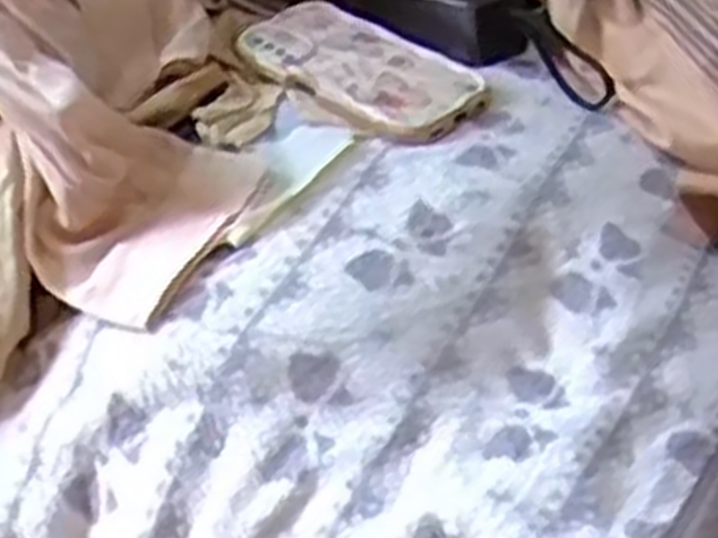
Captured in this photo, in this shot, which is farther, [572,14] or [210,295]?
[572,14]

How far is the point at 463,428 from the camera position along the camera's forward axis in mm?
619

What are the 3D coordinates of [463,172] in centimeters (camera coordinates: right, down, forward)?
(6.1, -5.7, 72.5)

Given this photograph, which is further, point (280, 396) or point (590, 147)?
point (590, 147)

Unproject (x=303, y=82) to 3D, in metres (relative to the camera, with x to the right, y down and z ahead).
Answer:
(-0.035, -0.121, 0.808)

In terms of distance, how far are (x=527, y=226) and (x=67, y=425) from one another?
0.27m

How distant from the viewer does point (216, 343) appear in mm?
655

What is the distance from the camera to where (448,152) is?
74.2 cm

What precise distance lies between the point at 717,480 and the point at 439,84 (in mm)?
319

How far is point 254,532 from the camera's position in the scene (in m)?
0.62

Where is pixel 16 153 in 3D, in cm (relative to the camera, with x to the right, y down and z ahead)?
(-19.6, -6.7, 73.9)

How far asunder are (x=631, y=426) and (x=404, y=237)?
16.4 cm

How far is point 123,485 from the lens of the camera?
655 millimetres

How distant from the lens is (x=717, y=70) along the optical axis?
2.401 ft

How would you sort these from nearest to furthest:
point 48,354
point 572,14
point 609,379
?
point 609,379 < point 48,354 < point 572,14

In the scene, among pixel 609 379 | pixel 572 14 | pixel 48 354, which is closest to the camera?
pixel 609 379

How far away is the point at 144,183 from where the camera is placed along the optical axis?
74.4cm

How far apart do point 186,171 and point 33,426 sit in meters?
0.17

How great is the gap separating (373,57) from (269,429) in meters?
0.29

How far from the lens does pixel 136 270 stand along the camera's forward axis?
699mm

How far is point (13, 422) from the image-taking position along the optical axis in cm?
72.1

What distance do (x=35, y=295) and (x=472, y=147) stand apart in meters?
0.27
